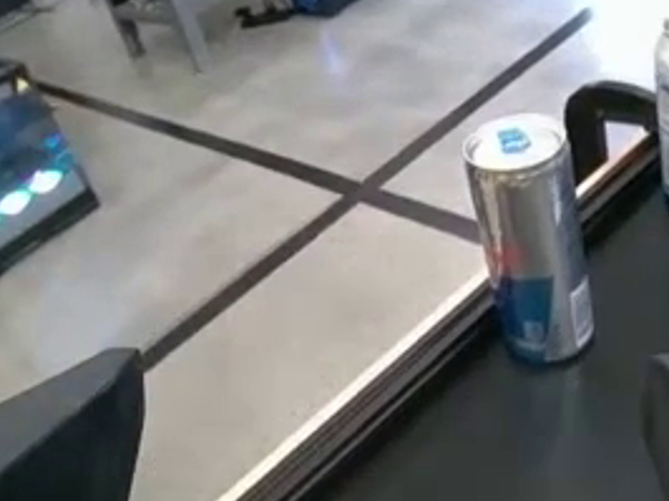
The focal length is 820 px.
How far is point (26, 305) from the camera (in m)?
2.347
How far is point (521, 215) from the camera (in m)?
0.408
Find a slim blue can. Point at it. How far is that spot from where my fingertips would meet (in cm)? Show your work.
Where the fingertips would meet: pixel (401, 394), depth ~ 11.0 cm
Slim blue can: pixel (529, 242), depth ~ 41.8 cm
Ahead = object depth - fingertip depth = 41.8 - 11.0 = 30.8 cm
Right of the fingertips ~ 9.4 cm
Down from the fingertips ~ -2.4 cm
Distance = sqrt(ahead**2 + right**2 + down**2) = sqrt(30.8**2 + 9.4**2 + (-2.4)**2) = 32.3 cm
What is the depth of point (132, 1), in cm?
368.2
